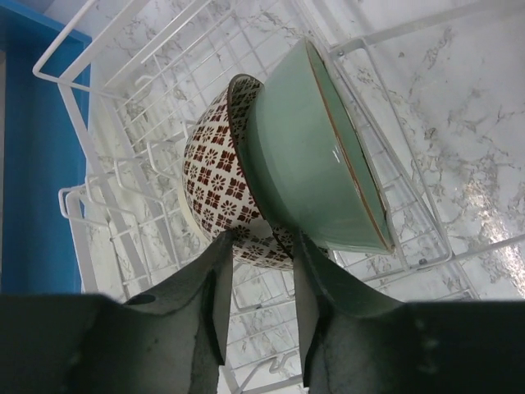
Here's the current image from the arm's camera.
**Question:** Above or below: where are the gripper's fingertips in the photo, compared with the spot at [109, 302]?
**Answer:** In the photo, the gripper's fingertips are above the spot at [109, 302].

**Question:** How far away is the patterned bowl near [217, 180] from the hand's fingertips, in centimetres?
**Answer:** Distance is 3.4 centimetres.

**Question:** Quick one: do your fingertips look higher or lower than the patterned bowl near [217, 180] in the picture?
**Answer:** In the picture, the fingertips appear lower than the patterned bowl near [217, 180].

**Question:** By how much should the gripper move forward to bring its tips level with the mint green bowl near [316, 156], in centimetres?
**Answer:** It's 1.7 centimetres.

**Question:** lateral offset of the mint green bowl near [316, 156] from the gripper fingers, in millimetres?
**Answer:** About 22 millimetres right.

